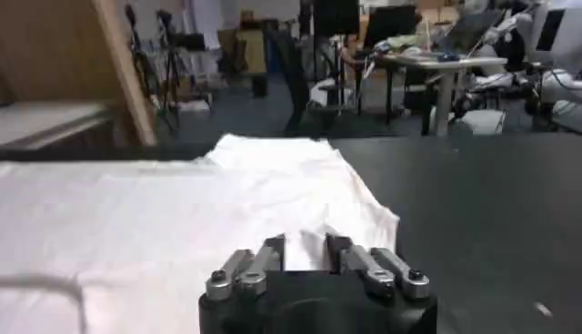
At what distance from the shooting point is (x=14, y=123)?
0.882m

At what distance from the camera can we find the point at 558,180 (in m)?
0.338

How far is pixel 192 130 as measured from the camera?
3.613 metres

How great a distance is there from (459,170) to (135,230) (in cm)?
38.7

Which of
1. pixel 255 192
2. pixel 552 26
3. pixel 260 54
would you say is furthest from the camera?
pixel 260 54

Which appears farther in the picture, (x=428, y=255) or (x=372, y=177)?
(x=372, y=177)

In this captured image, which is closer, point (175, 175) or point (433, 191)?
point (433, 191)

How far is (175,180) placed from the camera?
413mm

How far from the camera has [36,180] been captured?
447 mm

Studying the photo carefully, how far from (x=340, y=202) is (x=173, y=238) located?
0.570ft

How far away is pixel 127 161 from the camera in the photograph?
0.502m

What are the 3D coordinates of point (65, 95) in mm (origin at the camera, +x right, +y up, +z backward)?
(-1054, 349, -1357)

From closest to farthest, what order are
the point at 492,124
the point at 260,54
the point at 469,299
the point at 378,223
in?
the point at 469,299, the point at 378,223, the point at 492,124, the point at 260,54

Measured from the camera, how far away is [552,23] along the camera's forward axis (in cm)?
130.9

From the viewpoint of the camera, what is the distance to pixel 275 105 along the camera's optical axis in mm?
4553

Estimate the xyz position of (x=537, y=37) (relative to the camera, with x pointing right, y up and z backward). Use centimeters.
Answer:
(112.6, 61.4, -135.0)

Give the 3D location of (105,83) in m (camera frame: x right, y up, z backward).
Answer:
(-0.858, 0.401, -1.337)

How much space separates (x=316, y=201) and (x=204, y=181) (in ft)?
0.535

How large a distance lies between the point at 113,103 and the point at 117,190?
0.908 metres

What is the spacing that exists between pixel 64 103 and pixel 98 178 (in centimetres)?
104.4

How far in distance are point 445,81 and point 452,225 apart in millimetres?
1338

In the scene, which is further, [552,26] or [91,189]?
[552,26]

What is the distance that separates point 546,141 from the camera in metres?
0.442
